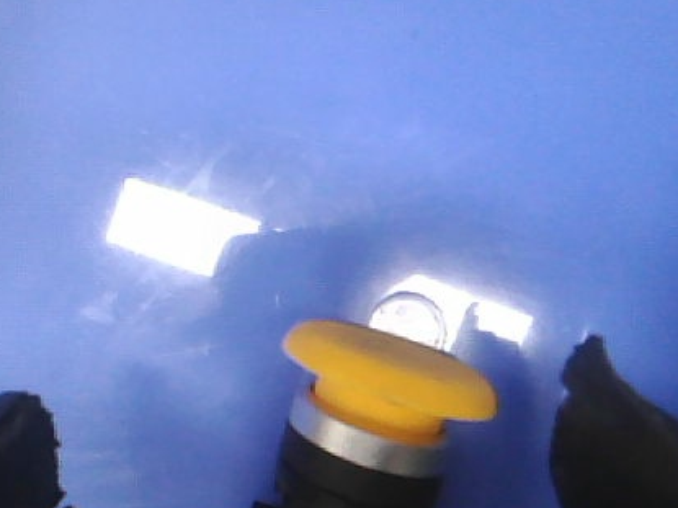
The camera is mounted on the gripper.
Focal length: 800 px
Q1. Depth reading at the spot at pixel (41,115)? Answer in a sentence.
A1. I'd say 16.1 centimetres.

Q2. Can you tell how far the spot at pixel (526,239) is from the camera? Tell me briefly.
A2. 16.3 centimetres or so.

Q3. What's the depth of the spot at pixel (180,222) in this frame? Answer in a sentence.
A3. It's about 16.2 centimetres away.

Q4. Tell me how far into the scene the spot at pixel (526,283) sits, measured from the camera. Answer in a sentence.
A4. The spot at pixel (526,283) sits about 16.3 centimetres away.

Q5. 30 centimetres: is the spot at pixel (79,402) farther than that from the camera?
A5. no

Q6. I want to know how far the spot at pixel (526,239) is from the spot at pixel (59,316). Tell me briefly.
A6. About 9.6 centimetres.

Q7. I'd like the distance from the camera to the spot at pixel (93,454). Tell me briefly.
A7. 16.0 centimetres from the camera.

